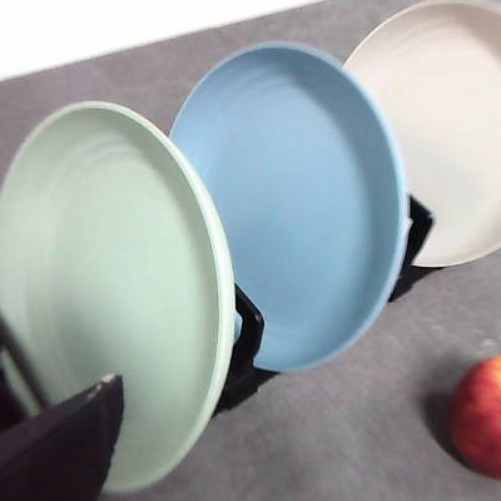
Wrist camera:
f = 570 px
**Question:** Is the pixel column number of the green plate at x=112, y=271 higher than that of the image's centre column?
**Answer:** no

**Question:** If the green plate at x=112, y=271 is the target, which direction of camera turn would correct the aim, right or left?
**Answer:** left

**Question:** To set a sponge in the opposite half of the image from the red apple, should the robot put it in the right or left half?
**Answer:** left

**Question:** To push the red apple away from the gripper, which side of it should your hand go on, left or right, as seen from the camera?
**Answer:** left

